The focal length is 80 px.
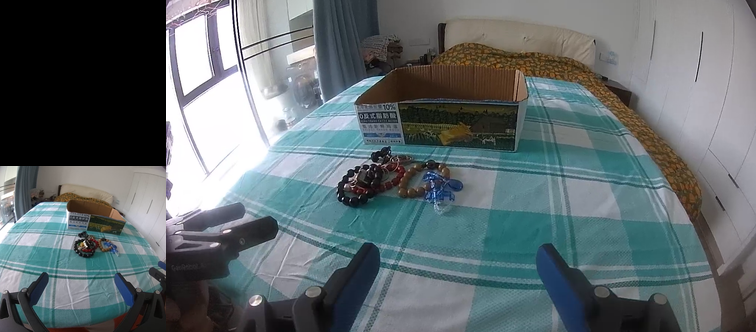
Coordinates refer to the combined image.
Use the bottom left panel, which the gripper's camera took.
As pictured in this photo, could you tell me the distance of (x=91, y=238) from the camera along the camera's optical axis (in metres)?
0.301

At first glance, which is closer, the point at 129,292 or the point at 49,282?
the point at 129,292

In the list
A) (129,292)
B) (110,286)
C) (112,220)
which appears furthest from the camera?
(112,220)

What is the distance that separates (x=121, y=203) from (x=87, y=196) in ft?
4.545

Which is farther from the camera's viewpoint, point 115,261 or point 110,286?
point 115,261

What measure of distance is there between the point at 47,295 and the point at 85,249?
17.0cm

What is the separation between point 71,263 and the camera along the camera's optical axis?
212mm

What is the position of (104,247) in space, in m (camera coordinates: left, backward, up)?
(-0.083, -0.290, 0.004)

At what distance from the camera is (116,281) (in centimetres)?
9.8

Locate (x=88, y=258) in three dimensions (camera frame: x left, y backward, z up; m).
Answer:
(-0.016, -0.237, -0.028)

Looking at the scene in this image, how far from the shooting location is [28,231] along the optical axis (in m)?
0.273

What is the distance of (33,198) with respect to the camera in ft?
4.870

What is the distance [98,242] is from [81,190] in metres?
2.300

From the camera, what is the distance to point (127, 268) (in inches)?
9.28

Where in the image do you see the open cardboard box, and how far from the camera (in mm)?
[94, 222], 319 mm

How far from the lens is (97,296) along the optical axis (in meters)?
0.157

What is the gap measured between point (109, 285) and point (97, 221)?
0.252 meters

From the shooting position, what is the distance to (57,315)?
0.110 metres
